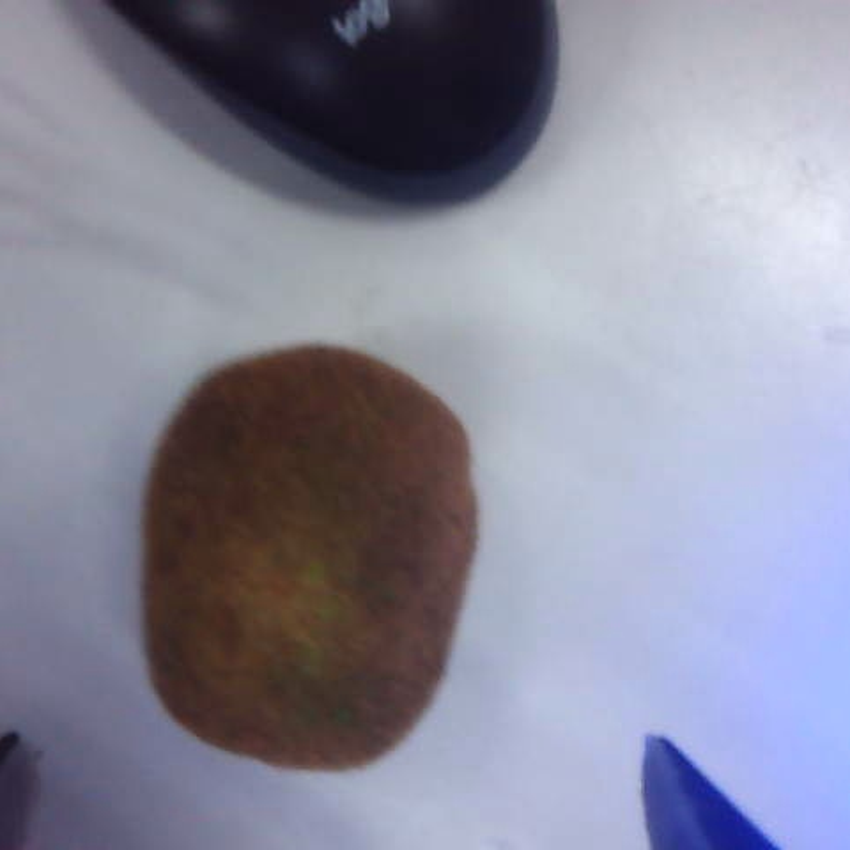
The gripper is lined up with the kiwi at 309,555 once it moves 0.006 meters left and 0.007 meters up.
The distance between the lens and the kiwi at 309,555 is 0.115 meters.
